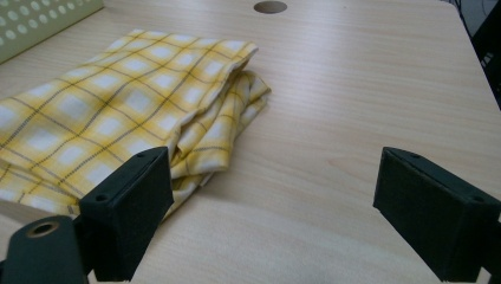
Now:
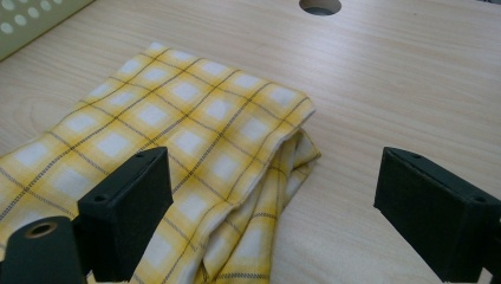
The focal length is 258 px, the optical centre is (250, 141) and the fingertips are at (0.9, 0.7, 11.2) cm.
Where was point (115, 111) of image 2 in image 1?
[105, 64]
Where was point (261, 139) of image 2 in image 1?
[218, 71]
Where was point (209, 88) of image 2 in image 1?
[179, 49]
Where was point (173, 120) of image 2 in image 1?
[151, 67]
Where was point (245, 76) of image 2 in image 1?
[207, 39]
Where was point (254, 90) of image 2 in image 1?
[213, 43]
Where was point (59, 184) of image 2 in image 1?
[63, 106]
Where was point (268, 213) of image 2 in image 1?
[227, 114]
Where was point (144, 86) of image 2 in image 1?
[129, 50]
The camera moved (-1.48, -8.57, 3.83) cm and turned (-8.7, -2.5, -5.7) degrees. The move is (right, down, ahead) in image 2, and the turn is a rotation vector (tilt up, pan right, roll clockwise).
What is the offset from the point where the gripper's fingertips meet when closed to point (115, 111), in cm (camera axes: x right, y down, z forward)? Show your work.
Same point in image 1: (105, 64)
Lens distortion: small
Without the rotation = (105, 64) rotated by (8.7, 2.5, 5.7) degrees = (121, 7)
Disparity in y = 7 - 111 = -104 px
Pixels from centre = 7 - 141 = -134 px
Depth = (focal length * move down - pixels from centre * move ahead) / disparity = (258 * (-8.57) - (-134) * 3.83) / (-104) = (-2211.06 - (-513.22)) / (-104) = -1697.84 / (-104) = 16.3 cm
Right of the camera = (x - centre x) * depth / focal length = (115 - 250) * 16.3 / 258 = -8.5 cm
Down from the camera = (y - centre y) * depth / focal length = (111 - 141) * 16.3 / 258 = -1.9 cm
Offset = (right, down, depth) - fingertips = (-8.5, -1.9, 16.3) - (0.9, 0.7, 11.2) = (-9.4, -2.6, 5.1) cm
Would the fingertips close on that exact spot? no
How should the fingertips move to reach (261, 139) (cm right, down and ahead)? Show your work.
Same point in image 1: (218, 71)
Lens distortion: small
Without the rotation = (218, 71) rotated by (8.7, 2.5, 5.7) degrees = (237, 25)
Disparity in y = 25 - 139 = -114 px
Pixels from centre = 25 - 141 = -116 px
Depth = (focal length * move down - pixels from centre * move ahead) / disparity = (258 * (-8.57) - (-116) * 3.83) / (-114) = (-2211.06 - (-444.28)) / (-114) = -1766.78 / (-114) = 15.5 cm
Right of the camera = (x - centre x) * depth / focal length = (261 - 250) * 15.5 / 258 = 0.7 cm
Down from the camera = (y - centre y) * depth / focal length = (139 - 141) * 15.5 / 258 = -0.1 cm
Offset = (right, down, depth) - fingertips = (0.7, -0.1, 15.5) - (0.9, 0.7, 11.2) = (-0.2, -0.8, 4.3) cm
Would the fingertips close on that exact spot? no
